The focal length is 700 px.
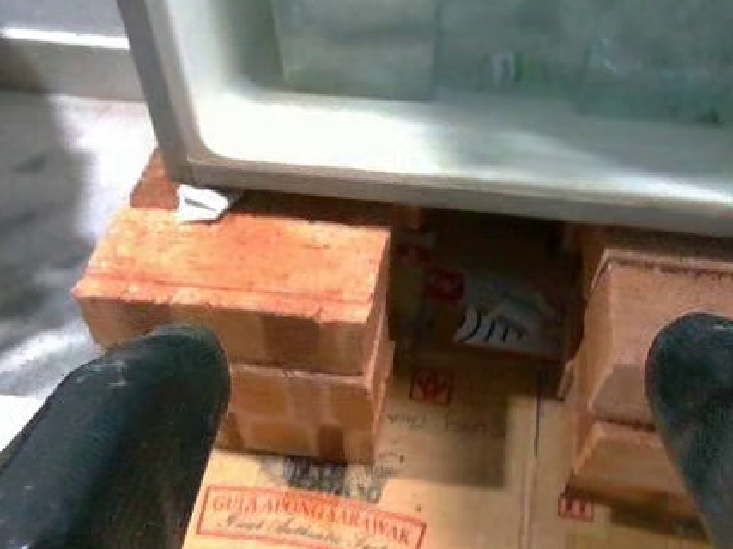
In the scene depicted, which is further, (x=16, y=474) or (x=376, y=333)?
(x=376, y=333)

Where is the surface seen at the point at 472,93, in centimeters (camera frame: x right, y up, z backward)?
(7.9, 13.3, -52.1)

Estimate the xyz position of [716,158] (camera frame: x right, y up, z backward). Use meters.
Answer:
(0.244, 0.081, -0.480)

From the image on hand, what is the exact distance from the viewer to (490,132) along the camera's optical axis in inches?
19.74

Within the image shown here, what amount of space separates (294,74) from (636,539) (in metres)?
0.45

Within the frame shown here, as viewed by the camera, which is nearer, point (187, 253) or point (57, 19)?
point (187, 253)

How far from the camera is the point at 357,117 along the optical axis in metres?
0.52

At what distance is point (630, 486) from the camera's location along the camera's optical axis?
0.51 metres

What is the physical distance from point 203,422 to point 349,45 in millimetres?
454

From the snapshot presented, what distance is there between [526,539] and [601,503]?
0.229ft

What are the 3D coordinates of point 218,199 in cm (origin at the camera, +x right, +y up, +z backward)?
(-10.6, 5.4, -51.4)

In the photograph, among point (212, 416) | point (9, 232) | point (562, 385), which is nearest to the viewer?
point (212, 416)

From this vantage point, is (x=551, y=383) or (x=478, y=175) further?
(x=551, y=383)

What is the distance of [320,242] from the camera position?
50.4 centimetres

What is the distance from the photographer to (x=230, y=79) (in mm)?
514

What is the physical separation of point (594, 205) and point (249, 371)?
0.880 ft

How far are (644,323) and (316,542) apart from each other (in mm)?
303

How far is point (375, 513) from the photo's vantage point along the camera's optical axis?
562 mm

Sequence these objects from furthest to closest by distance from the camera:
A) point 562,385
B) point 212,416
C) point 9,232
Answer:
point 9,232 > point 562,385 > point 212,416

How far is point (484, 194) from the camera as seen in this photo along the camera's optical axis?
0.47 meters

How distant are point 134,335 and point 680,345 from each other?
1.499 ft

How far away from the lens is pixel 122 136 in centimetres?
94.2

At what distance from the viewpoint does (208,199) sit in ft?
1.69
